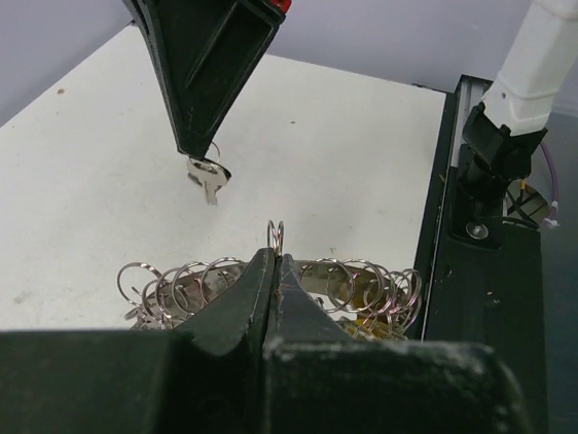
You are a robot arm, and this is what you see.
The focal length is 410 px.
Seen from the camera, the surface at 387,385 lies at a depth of 0.031 m.
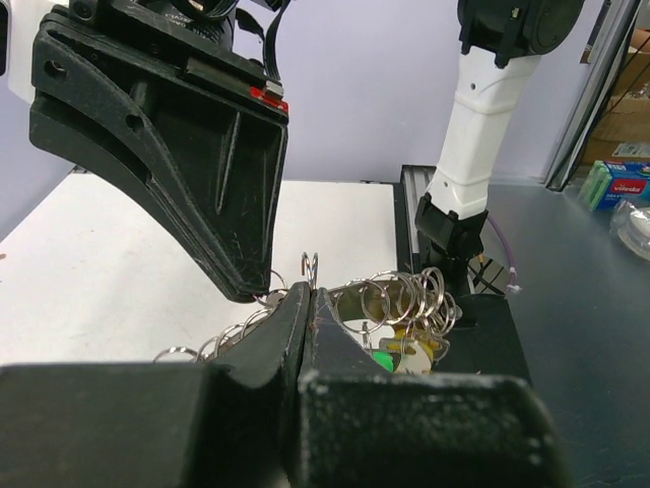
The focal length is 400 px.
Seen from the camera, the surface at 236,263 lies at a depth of 0.159 m.
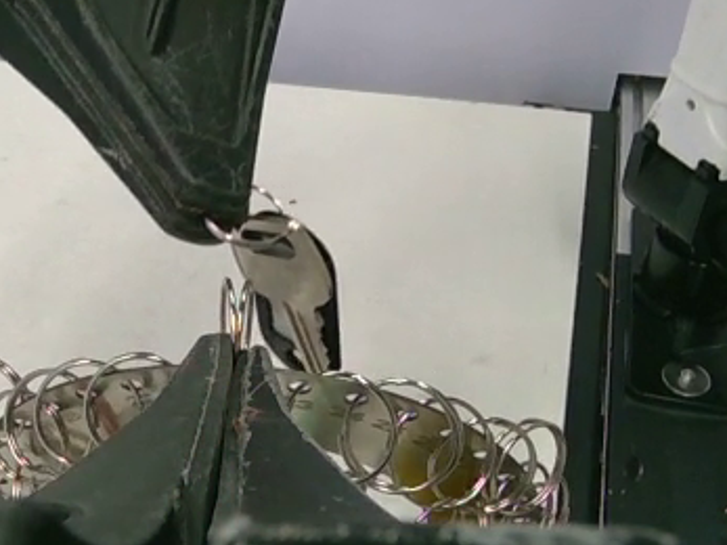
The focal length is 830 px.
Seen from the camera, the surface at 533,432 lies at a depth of 0.551 m.
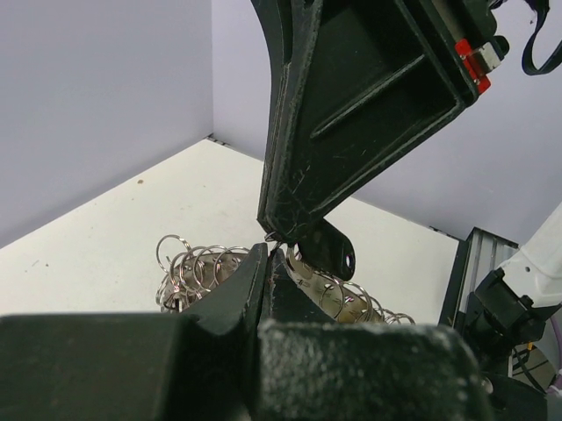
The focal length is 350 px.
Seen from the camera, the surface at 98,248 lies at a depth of 0.617 m.
